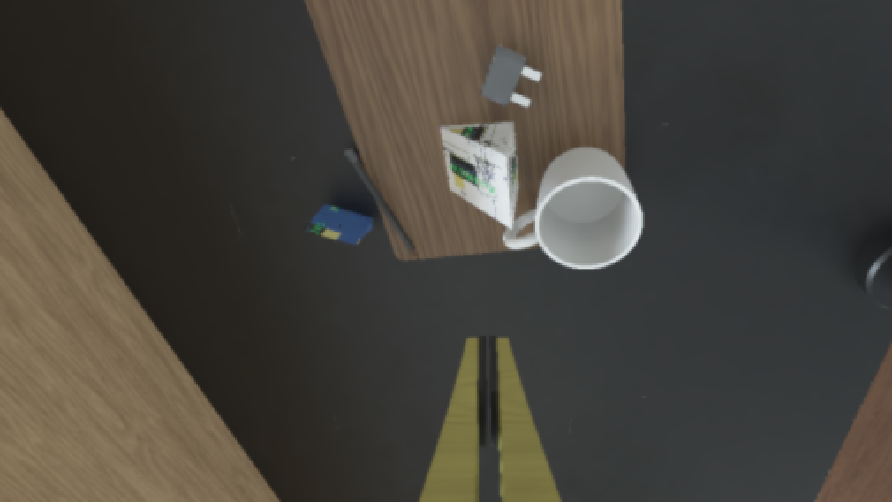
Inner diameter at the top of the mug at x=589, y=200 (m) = 0.077
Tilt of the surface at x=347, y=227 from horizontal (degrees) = 90
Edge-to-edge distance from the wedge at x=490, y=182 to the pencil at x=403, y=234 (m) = 0.064
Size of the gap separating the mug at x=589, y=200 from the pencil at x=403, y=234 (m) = 0.109
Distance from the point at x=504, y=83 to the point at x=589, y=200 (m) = 0.131
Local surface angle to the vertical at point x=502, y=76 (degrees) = 90
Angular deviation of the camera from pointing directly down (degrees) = 35
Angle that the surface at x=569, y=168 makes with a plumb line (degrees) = 2
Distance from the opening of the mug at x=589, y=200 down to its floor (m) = 0.067
